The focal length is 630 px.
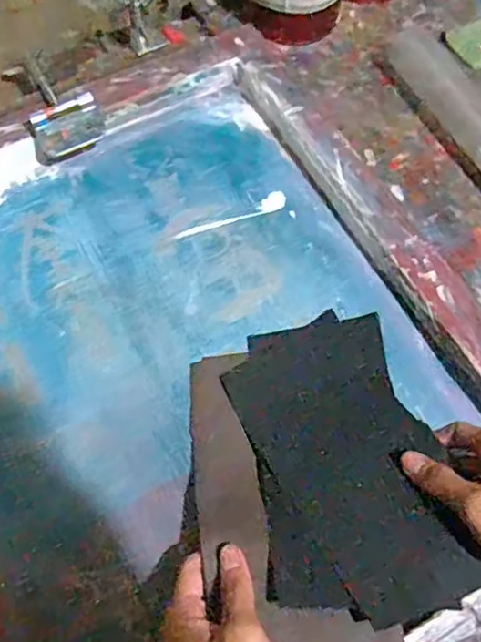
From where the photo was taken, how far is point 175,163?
1.964ft

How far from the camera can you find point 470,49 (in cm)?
70.0

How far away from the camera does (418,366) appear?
1.710ft

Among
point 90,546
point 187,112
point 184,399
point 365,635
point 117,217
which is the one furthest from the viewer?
point 187,112

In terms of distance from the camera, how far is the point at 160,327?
0.518 meters

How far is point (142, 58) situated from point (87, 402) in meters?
0.356

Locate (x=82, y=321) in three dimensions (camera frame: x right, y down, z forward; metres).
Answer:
(-0.130, 0.001, 0.517)

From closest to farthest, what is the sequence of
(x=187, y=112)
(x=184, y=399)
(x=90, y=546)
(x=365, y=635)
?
(x=365, y=635) < (x=90, y=546) < (x=184, y=399) < (x=187, y=112)

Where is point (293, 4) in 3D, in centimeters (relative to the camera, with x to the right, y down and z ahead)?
(5.4, -32.0, 64.0)

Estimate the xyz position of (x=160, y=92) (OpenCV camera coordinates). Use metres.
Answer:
(-0.079, -0.226, 0.624)

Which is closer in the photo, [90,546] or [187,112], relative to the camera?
[90,546]

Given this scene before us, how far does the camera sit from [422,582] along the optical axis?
1.337 ft

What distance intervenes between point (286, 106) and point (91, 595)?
1.485 feet

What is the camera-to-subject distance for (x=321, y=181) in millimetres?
586

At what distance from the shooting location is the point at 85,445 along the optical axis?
0.471 meters

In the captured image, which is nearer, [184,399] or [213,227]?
[184,399]

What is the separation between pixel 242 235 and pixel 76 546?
0.290 m

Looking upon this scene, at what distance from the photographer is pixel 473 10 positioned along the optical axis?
28.93 inches

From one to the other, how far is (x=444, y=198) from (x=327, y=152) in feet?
0.389

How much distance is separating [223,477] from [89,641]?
0.447 ft

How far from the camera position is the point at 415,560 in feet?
1.363

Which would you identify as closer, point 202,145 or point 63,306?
point 63,306

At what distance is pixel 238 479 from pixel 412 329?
0.195m
